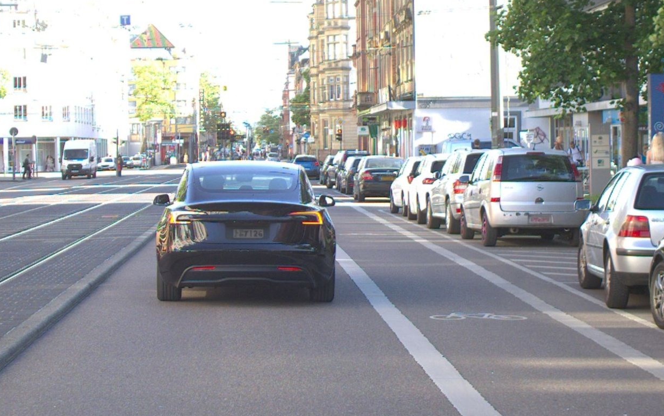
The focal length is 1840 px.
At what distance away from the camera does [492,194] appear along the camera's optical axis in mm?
31667

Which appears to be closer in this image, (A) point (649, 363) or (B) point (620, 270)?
(A) point (649, 363)

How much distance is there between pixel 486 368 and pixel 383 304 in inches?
224

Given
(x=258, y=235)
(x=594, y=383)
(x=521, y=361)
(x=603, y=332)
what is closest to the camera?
(x=594, y=383)

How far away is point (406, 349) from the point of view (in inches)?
598

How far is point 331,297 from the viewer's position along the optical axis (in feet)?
60.7

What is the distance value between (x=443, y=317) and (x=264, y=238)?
6.36 feet

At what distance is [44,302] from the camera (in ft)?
61.2

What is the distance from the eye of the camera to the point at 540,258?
27.7 m

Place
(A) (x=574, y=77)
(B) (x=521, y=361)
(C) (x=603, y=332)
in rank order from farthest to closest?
(A) (x=574, y=77) > (C) (x=603, y=332) > (B) (x=521, y=361)

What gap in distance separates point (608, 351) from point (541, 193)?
15012 millimetres

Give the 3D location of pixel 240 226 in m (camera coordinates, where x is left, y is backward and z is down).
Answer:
(0.88, -17.83, 0.18)

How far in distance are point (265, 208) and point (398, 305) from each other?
235cm

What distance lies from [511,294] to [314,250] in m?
3.97

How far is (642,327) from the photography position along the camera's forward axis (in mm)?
17397

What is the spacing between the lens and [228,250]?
17.8 m

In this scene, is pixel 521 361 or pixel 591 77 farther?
pixel 591 77

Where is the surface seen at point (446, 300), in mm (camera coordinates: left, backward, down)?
(-1248, -20151, 1002)

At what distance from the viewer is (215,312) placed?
1846 centimetres

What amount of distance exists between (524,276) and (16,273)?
660cm

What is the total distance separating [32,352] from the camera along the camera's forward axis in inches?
551

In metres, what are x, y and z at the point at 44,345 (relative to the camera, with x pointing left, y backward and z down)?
(2.28, -14.60, 1.09)
